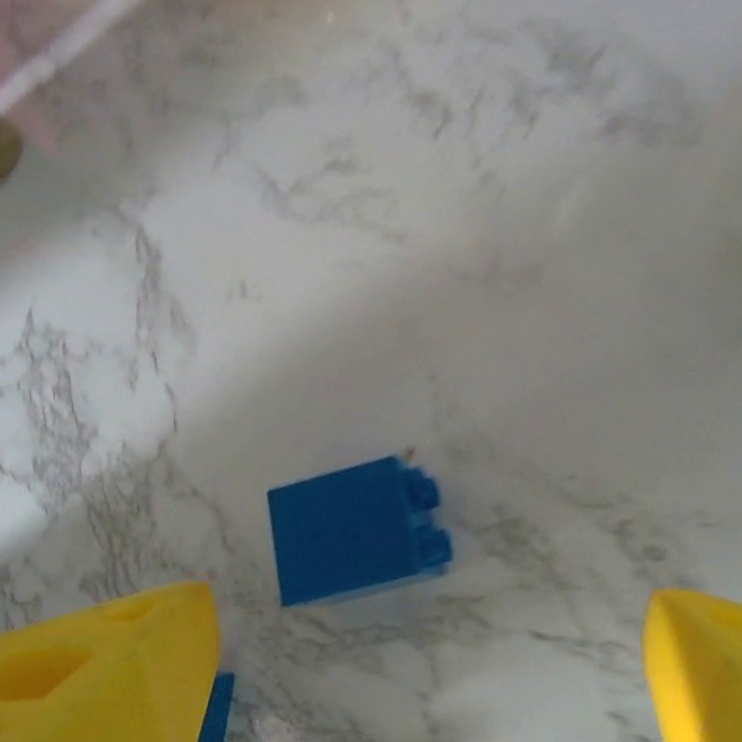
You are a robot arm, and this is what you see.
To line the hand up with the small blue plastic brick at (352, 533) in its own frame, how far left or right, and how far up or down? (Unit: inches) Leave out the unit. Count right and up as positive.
[-0.8, -1.3]
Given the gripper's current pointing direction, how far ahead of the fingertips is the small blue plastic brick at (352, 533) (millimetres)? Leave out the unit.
60
